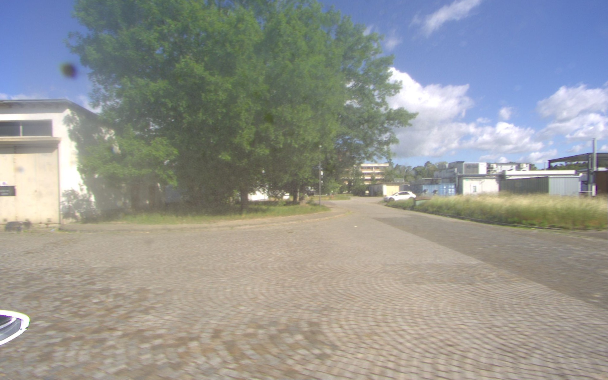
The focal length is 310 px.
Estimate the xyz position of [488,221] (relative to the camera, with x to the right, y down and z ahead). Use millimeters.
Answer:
(10021, 1334, 16885)

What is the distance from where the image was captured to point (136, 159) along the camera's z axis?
541 inches

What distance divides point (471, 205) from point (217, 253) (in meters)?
17.8

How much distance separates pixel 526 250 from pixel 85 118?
19.3 meters

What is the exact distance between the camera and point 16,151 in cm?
1494

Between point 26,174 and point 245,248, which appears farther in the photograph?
point 26,174

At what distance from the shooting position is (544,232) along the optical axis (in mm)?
12743

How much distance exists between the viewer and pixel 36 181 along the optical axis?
590 inches

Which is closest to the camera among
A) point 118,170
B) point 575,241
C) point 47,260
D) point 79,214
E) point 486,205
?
point 47,260

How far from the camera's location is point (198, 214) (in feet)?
57.1

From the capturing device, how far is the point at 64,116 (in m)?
14.8

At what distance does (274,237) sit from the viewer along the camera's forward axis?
1123 centimetres

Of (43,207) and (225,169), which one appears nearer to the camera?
(43,207)

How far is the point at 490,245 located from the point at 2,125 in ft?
81.9

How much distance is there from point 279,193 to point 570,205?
22.6m

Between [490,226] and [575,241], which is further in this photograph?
[490,226]

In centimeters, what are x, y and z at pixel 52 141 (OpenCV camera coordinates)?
(-1190, -248, 1469)

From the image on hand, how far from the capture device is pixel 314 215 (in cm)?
2130

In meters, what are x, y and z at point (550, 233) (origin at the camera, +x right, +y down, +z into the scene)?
(9.99, 1.47, 12.63)

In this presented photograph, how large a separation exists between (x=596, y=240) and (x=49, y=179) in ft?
74.7

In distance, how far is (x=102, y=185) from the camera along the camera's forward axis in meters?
17.1

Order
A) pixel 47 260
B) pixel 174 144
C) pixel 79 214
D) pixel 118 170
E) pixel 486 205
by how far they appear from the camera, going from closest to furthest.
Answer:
pixel 47 260, pixel 118 170, pixel 174 144, pixel 79 214, pixel 486 205

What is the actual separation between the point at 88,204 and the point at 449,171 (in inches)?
1969
